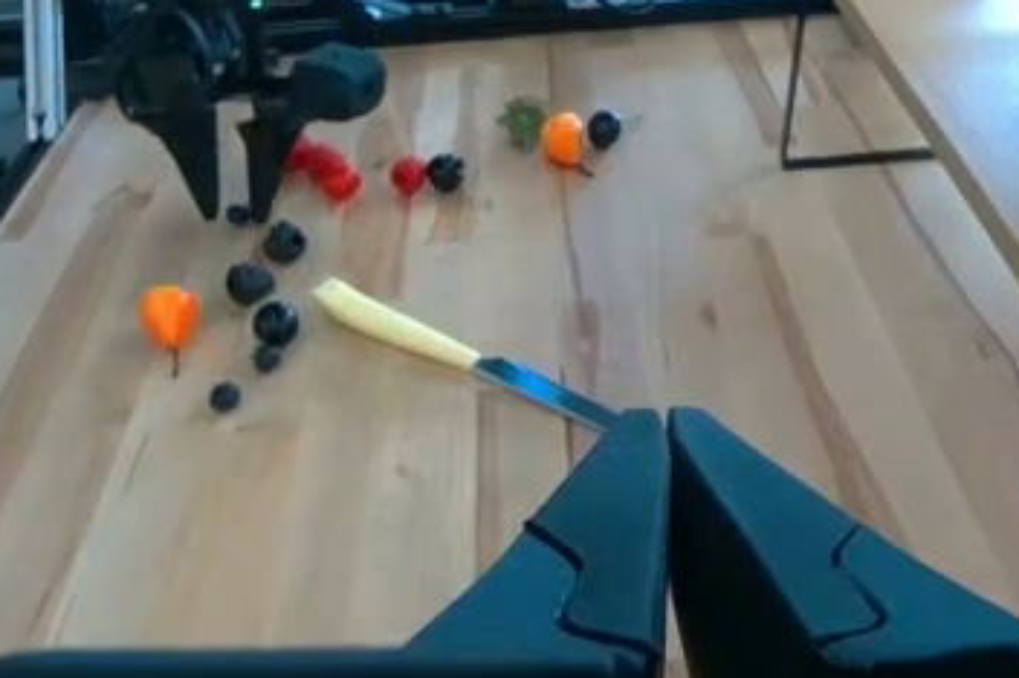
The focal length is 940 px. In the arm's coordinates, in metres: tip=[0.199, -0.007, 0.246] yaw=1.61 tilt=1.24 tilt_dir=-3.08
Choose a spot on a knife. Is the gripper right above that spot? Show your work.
Knife: pixel (369, 317)
Going straight down, the gripper lands: below the picture
Offset right in the picture ≈ -0.151 m
Offset up in the picture ≈ 0.316 m
Picture right, in the arm's axes = (cos(yaw), sin(yaw)) = (cos(1.61), sin(1.61)) = (-0.039, 0.999)
Picture up, in the arm's axes = (-sin(yaw), cos(yaw)) = (-0.999, -0.039)
Move = offset right · picture right + offset up · picture up = -0.151 · (-0.039, 0.999) + 0.316 · (-0.999, -0.039) = (-0.310, -0.163) m
Target = tip + move = (0.199, -0.007) + (-0.310, -0.163) = (-0.111, -0.170) m
Distance to move = √((-0.310)² + (-0.163)²) = 0.350 m
Lined up (within 0.02 m)? 0.350 ≥ 0.02, so no
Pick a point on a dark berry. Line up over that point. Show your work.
Dark berry: pixel (279, 320)
Going straight down, the gripper lands: below the picture
Offset right in the picture ≈ -0.196 m
Offset up in the picture ≈ 0.309 m
Picture right, in the arm's axes = (cos(yaw), sin(yaw)) = (cos(1.61), sin(1.61)) = (-0.039, 0.999)
Picture up, in the arm's axes = (-sin(yaw), cos(yaw)) = (-0.999, -0.039)
Move = offset right · picture right + offset up · picture up = -0.196 · (-0.039, 0.999) + 0.309 · (-0.999, -0.039) = (-0.301, -0.208) m
Target = tip + move = (0.199, -0.007) + (-0.301, -0.208) = (-0.102, -0.215) m
Distance to move = √((-0.301)² + (-0.208)²) = 0.366 m
Lined up before moving (within 0.02 m)? 0.366 ≥ 0.02, so no
